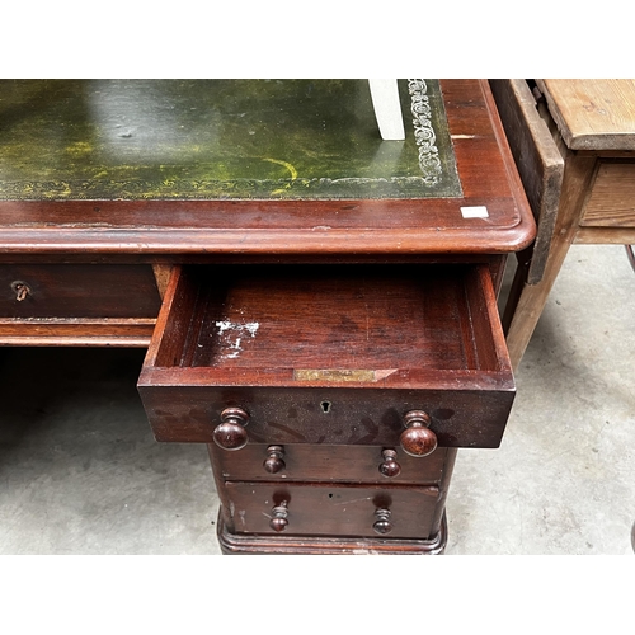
Input: camera to the turned wooden knob at (418, 434) distance pls
Answer in cm.
Output: It's about 101.3 centimetres away.
Input: What's the range from the camera to the white object on desk in cm?
Output: 123.1 centimetres.
Input: Check whether the turned wooden knob at (418, 434) measures more than 5 centimetres from side to side. Write 1 for yes and 0 for no.
Output: 0
Input: Let's figure out how wide the white object on desk is. Answer in cm.
Output: Just about 3.4 centimetres.
